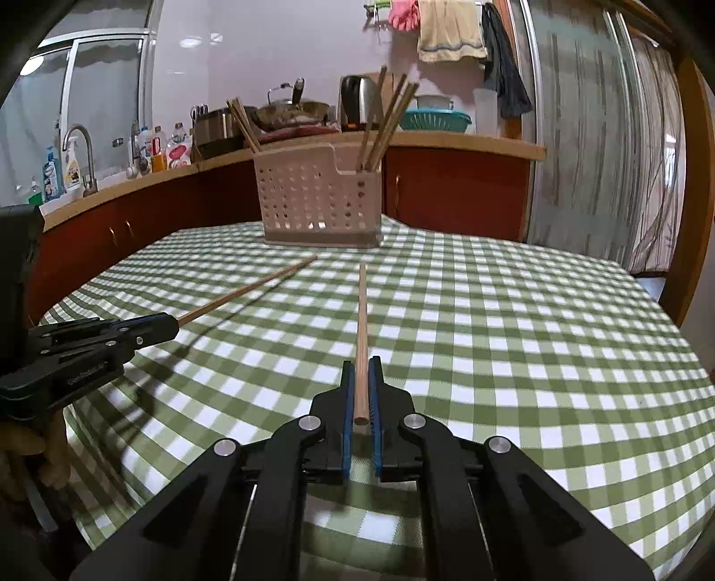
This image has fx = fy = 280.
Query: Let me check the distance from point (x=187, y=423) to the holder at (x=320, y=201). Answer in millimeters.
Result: approx. 307 millimeters
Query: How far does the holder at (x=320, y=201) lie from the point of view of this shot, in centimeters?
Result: approx. 35.1 centimeters
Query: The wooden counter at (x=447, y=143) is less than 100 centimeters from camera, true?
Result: yes
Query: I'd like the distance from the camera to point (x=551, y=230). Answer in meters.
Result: approx. 1.230 meters
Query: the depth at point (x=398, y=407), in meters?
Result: approx. 0.087 meters
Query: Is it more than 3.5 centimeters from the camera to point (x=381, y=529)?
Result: yes
